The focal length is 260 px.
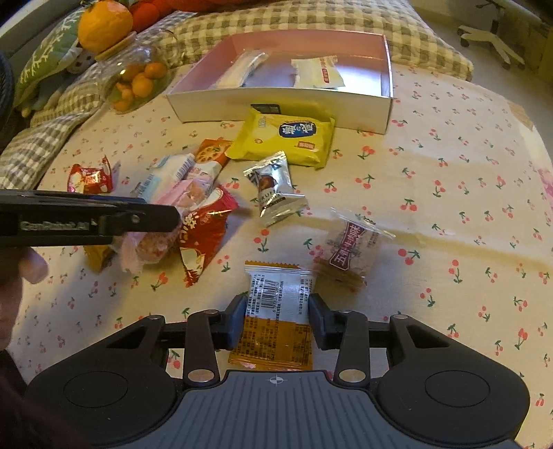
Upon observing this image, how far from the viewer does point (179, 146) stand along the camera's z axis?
275 millimetres

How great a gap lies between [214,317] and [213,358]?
3.1 centimetres

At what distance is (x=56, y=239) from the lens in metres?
0.081

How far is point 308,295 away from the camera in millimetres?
139

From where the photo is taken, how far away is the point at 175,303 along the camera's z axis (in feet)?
0.607

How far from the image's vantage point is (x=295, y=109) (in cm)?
23.5

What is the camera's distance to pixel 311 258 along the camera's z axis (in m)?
0.184

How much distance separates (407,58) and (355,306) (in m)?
0.385

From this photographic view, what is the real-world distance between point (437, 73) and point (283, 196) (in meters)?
0.337

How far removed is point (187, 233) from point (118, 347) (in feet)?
0.378

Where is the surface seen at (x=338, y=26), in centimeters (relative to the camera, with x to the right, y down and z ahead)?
(9.6, -33.3, 29.5)

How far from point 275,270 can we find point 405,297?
0.094 metres

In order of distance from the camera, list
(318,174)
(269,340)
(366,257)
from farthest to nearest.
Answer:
(318,174), (366,257), (269,340)

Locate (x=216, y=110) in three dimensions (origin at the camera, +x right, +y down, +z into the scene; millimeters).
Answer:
(-69, -147, 264)

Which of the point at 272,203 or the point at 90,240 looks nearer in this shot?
the point at 90,240

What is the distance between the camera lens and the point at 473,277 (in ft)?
0.510

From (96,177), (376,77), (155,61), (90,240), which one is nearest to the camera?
(90,240)

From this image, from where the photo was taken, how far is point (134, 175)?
10.61 inches

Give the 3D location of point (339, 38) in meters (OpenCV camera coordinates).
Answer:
(0.094, -0.302, 0.295)

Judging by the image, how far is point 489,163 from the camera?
0.197 metres

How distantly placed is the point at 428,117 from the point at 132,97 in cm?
44.8

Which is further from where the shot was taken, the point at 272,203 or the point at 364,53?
the point at 364,53

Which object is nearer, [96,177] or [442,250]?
[442,250]
